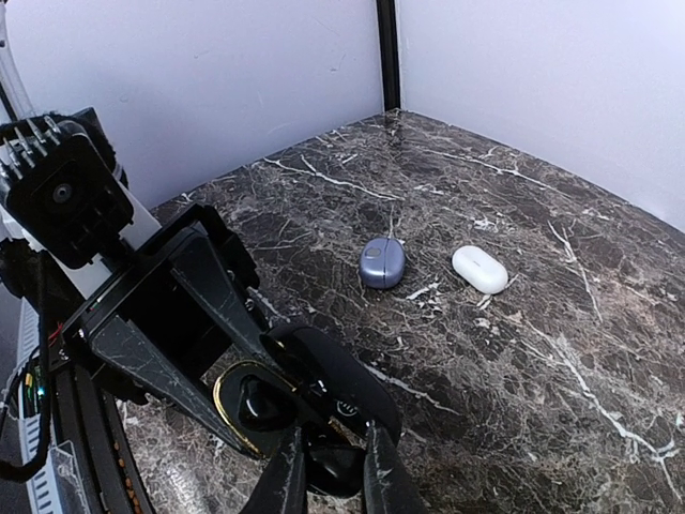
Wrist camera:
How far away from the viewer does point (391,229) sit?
roughly 44.7 cm
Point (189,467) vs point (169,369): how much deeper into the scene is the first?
roughly 12.7 cm
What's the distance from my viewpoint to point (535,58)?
roughly 49.2 cm
